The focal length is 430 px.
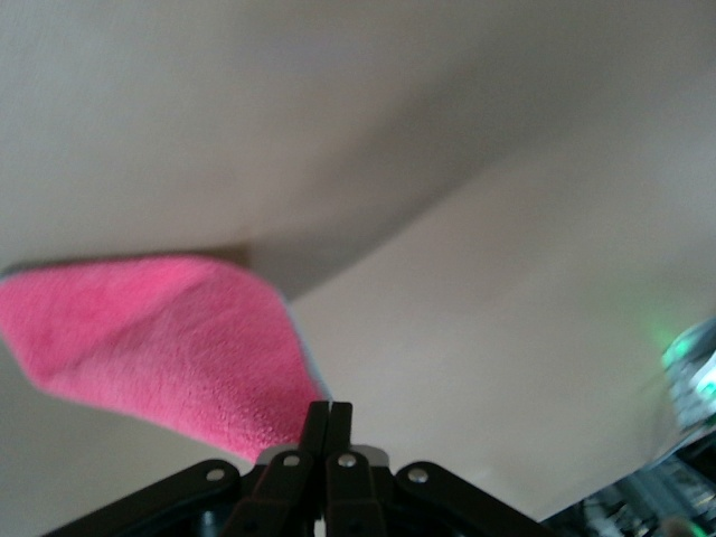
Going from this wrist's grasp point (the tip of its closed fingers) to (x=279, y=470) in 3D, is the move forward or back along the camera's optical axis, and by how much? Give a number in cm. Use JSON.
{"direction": "back", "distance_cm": 5.1}

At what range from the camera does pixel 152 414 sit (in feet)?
0.707

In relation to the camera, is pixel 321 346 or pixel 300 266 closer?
pixel 300 266

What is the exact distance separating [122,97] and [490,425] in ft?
1.500

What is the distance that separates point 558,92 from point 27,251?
35.6 centimetres

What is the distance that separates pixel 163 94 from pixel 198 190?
0.058 metres

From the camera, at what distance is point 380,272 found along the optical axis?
33.4 centimetres

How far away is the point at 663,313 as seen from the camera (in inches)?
17.43

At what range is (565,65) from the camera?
27.8 cm

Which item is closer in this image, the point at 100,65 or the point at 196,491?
the point at 196,491

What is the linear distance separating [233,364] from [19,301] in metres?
0.168

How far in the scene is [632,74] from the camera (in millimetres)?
292

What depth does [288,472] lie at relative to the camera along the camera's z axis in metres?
0.111

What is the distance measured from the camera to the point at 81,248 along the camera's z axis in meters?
0.272

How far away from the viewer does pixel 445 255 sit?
0.339 meters

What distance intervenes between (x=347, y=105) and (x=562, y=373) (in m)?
0.363

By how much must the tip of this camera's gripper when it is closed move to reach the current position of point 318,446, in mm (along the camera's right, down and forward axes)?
(-2, -8, -37)

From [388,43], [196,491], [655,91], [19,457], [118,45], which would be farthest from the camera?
[19,457]

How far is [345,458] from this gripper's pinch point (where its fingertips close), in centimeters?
4.8

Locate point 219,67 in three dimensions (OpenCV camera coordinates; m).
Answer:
(-0.077, -0.111, 0.235)

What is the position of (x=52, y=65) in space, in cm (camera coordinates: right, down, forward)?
(-15.7, -10.4, 21.8)

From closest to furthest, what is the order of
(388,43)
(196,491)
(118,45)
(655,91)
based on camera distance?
(196,491)
(118,45)
(388,43)
(655,91)

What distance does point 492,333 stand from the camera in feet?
1.314

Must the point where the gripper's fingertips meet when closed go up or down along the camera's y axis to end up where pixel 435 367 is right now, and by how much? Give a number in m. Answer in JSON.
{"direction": "down", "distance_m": 0.032}

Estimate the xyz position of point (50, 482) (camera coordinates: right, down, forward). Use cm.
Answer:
(-27.3, 18.7, 37.8)

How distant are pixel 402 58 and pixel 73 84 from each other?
0.589ft
